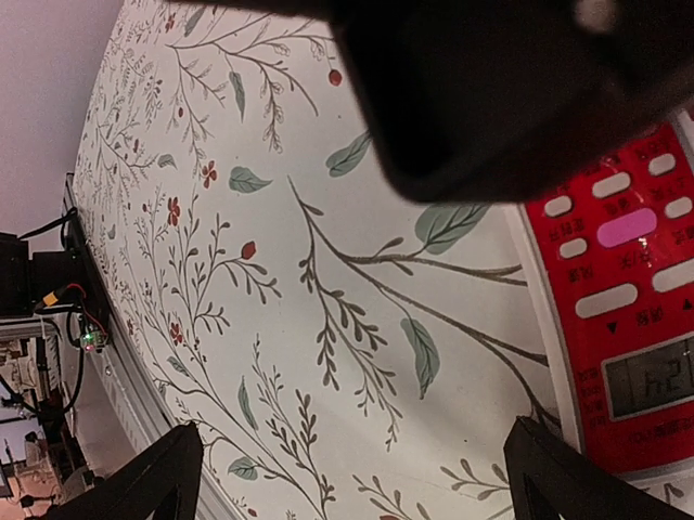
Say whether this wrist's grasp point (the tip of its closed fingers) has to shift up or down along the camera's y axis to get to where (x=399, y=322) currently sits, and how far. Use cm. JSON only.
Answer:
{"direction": "up", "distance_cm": 3.2}

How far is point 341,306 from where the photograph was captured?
5.26 inches

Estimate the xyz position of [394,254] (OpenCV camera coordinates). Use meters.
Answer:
(0.015, -0.001, 0.120)

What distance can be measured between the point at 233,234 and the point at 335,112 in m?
0.077

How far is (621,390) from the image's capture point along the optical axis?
0.063 metres

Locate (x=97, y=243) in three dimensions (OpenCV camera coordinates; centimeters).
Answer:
(-26.5, -1.5, 32.8)

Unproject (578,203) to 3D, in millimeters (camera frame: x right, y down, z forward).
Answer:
(51, -12, 71)

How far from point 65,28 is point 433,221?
0.543m

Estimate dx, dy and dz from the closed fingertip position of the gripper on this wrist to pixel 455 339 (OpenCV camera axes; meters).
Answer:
(0.031, -0.028, 0.014)

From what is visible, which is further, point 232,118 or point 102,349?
point 102,349

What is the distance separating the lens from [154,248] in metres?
0.231

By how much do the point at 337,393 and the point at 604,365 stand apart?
9.7cm

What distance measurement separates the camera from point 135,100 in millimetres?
264

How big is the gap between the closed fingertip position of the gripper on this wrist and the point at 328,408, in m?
0.048

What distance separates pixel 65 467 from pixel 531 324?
3311 mm

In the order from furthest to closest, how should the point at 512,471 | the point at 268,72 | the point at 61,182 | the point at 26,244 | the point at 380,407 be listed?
the point at 61,182
the point at 26,244
the point at 268,72
the point at 380,407
the point at 512,471

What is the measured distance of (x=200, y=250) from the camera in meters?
0.191

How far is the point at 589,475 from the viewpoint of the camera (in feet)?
0.200

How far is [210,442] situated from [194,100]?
209mm

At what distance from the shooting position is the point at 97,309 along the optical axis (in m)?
0.306

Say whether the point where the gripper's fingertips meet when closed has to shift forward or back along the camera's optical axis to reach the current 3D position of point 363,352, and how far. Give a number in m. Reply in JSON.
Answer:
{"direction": "forward", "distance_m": 0.035}

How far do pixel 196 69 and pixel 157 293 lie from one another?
14.9 cm

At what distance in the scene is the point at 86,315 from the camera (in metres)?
0.318

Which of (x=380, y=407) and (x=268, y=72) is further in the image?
(x=268, y=72)

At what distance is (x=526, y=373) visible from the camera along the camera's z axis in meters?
0.094

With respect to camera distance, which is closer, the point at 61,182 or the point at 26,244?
the point at 26,244

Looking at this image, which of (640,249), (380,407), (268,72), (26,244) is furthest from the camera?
(26,244)
